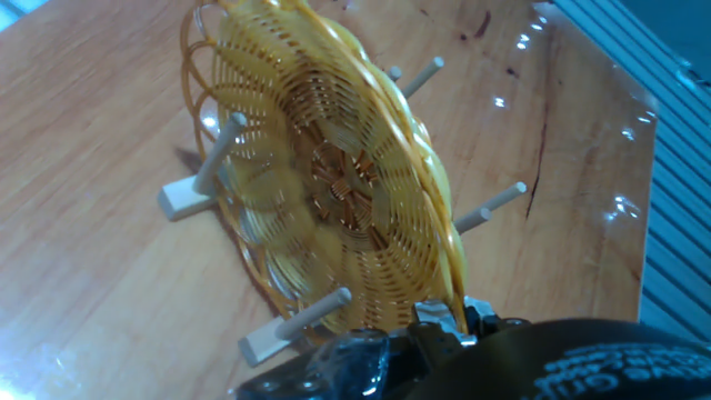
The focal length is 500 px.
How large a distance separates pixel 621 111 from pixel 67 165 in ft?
2.216

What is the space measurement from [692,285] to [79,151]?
676 millimetres

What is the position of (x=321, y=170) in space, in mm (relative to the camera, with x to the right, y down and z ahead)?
(-20, -16, 248)

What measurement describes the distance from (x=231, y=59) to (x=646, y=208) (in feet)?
1.905

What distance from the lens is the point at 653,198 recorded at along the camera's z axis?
65.7 cm

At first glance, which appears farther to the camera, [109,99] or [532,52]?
[532,52]

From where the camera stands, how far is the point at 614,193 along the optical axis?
0.613 metres

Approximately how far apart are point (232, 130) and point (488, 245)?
0.975ft

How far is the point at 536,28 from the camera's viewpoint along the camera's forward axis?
2.222 ft

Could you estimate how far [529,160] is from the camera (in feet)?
1.824

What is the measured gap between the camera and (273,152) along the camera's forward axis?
261 millimetres

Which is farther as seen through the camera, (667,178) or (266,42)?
(667,178)

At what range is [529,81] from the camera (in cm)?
61.8

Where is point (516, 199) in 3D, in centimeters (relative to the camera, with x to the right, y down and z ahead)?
(15.8, -0.4, 52.0)

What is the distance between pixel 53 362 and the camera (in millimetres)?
280

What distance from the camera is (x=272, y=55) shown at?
22.0 centimetres

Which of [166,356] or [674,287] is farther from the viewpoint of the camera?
[674,287]

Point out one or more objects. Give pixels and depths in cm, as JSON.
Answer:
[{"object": "small wooden dish rack", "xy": [182, 200], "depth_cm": 33.9}, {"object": "yellow wicker dish", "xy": [332, 190], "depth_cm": 25.0}]
